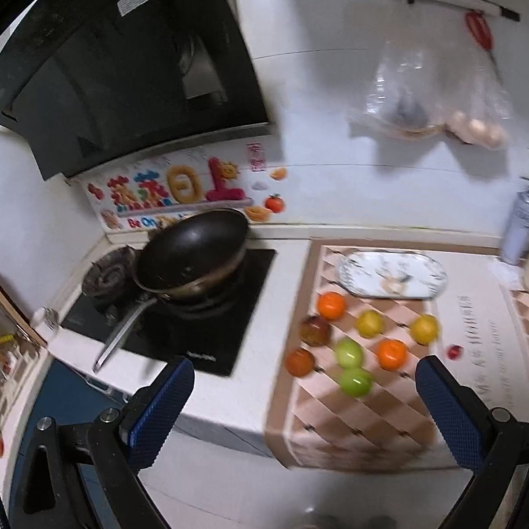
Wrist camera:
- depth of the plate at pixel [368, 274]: 68.1cm
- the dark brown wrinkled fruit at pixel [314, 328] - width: 6.1cm
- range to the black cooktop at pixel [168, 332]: 60.2cm
